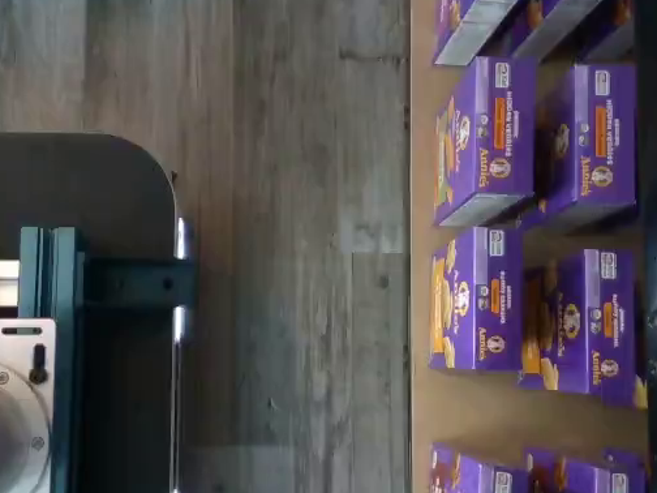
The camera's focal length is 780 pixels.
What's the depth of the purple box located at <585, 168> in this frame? From the viewpoint of this photo, the purple box located at <585, 168> is 75.4 centimeters away.
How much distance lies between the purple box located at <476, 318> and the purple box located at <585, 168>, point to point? The actual distance between the purple box located at <476, 318> and the purple box located at <585, 168> is close to 17.8 centimeters.
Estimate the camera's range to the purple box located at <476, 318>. The purple box located at <476, 318> is at a depth of 74.4 centimeters.
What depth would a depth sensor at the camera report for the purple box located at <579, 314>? In this image, the depth of the purple box located at <579, 314> is roughly 75.2 centimeters.
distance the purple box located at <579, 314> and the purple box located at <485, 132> Between the purple box located at <579, 314> and the purple box located at <485, 132>, the distance is 19.6 centimeters.
